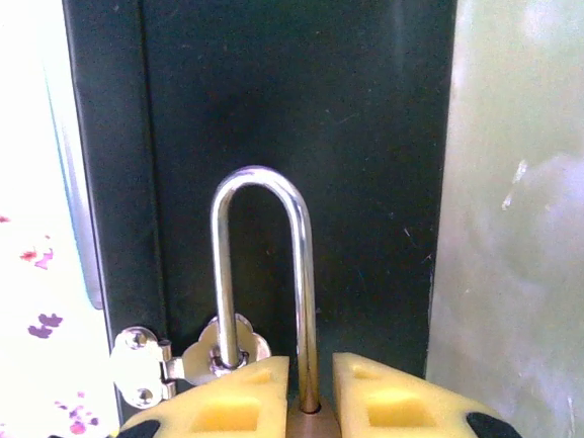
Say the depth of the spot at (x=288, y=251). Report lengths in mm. 96 mm or so.
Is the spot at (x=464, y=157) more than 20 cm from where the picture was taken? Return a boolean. False
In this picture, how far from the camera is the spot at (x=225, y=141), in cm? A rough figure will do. That's 9 cm.
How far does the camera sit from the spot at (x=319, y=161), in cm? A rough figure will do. Close to 9 cm.
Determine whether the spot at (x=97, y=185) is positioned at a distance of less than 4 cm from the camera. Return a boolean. False
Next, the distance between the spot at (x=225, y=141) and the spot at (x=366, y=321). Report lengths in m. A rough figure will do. Roughly 0.06 m.
